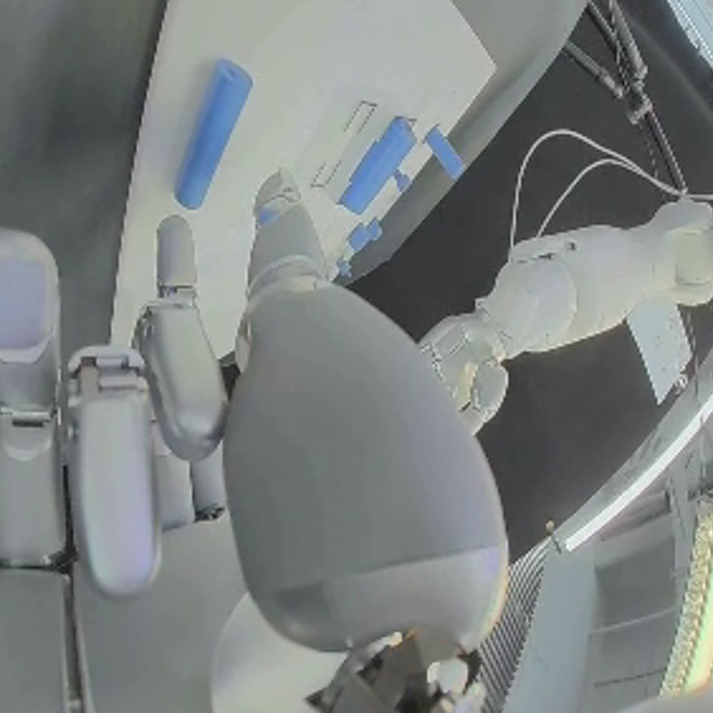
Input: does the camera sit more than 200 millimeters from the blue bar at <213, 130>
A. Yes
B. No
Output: B.
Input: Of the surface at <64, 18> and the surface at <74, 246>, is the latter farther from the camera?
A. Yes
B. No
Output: A.
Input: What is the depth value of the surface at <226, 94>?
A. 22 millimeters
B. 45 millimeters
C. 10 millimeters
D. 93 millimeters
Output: D.
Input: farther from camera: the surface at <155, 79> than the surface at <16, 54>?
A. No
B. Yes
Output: B.
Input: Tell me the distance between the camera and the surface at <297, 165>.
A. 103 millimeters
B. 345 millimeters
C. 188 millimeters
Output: C.
